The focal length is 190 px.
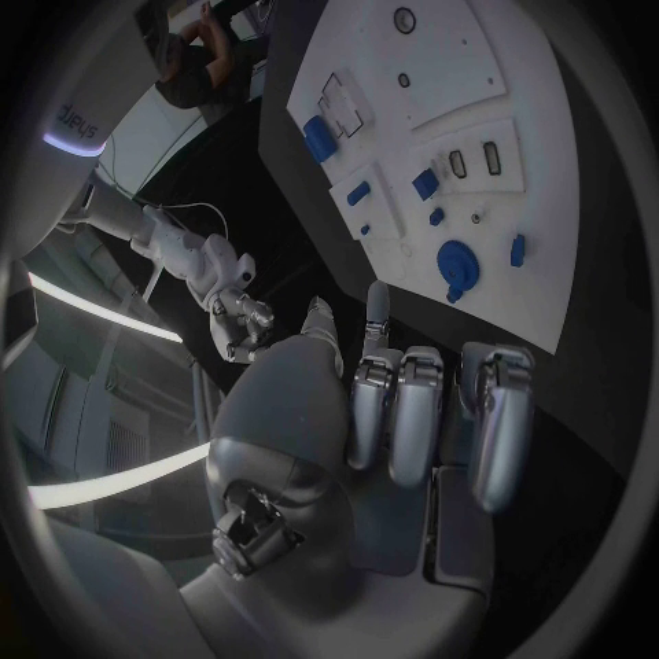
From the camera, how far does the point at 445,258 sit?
0.220 metres

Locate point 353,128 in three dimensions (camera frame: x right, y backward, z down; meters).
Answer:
(0.027, -0.187, -0.208)

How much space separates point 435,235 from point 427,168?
0.086m

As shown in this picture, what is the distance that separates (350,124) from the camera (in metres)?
0.186

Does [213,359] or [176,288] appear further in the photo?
[213,359]

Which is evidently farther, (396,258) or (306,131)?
(396,258)

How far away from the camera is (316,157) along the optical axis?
0.279 m

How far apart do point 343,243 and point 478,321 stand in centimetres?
38.5

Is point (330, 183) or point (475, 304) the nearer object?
point (475, 304)

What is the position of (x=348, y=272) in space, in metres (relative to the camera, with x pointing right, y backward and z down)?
(0.054, -0.638, -0.160)

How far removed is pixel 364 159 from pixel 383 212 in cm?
7.3

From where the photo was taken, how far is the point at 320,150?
0.251 m

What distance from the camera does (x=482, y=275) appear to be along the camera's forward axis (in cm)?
19.2

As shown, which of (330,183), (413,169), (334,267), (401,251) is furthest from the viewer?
(334,267)

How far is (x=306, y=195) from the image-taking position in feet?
1.645

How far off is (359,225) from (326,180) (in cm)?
12.3

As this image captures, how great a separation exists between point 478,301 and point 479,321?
4.0 cm

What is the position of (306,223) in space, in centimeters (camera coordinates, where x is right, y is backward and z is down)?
(-9.3, -64.1, -31.3)

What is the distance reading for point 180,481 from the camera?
1403 millimetres

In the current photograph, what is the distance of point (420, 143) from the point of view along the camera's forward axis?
15.2 centimetres

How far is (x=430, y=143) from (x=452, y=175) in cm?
3.4

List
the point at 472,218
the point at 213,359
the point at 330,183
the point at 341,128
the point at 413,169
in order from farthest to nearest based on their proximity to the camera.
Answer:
the point at 213,359
the point at 330,183
the point at 341,128
the point at 413,169
the point at 472,218

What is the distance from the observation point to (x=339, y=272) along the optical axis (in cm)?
71.0
